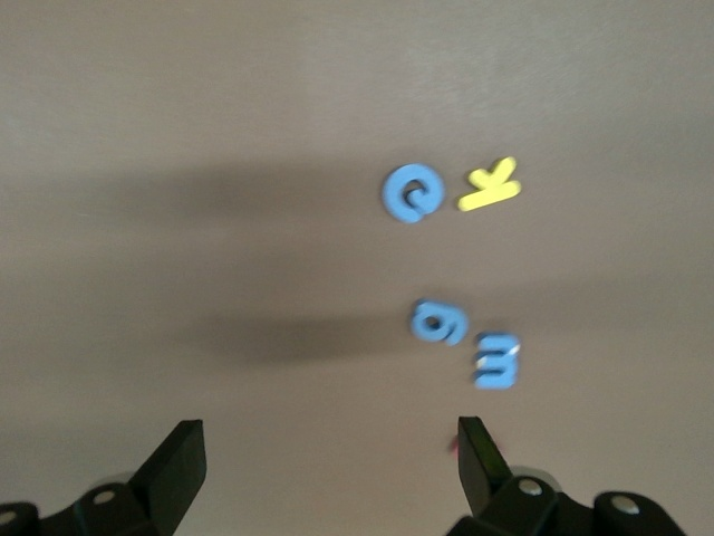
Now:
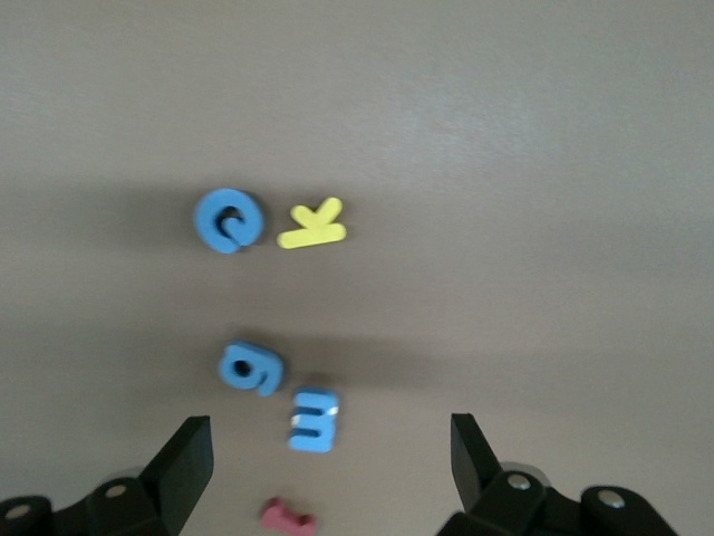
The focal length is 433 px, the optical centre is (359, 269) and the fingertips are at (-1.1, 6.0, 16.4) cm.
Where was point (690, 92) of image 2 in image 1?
out of view
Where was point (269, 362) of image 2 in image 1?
[455, 314]
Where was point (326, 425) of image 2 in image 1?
[508, 364]
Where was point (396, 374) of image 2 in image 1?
[570, 310]
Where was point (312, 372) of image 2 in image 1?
[494, 318]
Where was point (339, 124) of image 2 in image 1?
[505, 88]
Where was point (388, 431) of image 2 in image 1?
[564, 362]
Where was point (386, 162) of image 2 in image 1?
[551, 116]
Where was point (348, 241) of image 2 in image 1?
[522, 196]
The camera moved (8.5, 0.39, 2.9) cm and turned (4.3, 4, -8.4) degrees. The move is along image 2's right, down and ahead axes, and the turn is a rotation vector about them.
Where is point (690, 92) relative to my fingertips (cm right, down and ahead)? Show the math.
Same point in image 1: out of view, so can't triangulate
Depth by eye: about 21.7 cm
Right of the camera: about 16.8 cm
Down from the camera: about -9.0 cm
Offset = (right, down, depth) - fingertips = (16.8, -9.0, 21.7) - (-1.1, 6.0, 16.4) = (17.9, -15.0, 5.3) cm
If I closed now, would that point be between the fingertips? no
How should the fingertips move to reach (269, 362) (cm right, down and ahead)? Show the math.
Same point in image 1: (455, 314)
Lens distortion: small
Corrected for the turn = (455, 314) rotated by (-4.3, -4, 8.4) degrees = (415, 358)
Parallax in x = 415 - 269 = 146 px
Pixels from centre = 415 - 359 = 56 px
Depth = (focal length * move right - pixels from centre * move ahead) / parallax = (433 * 8.5 - 56 * 2.9) / 146 = (3680.5 - 162.4) / 146 = 3518.1 / 146 = 24.1 cm
Right of the camera = (x - centre x) * depth / focal length = (269 - 359) * 24.1 / 433 = -5.0 cm
Down from the camera = (y - centre y) * depth / focal length = (362 - 269) * 24.1 / 433 = 5.2 cm
Offset = (right, down, depth) - fingertips = (-5.0, 5.2, 24.1) - (-1.1, 6.0, 16.4) = (-3.9, -0.8, 7.7) cm
If I closed now, would that point be between the fingertips? no
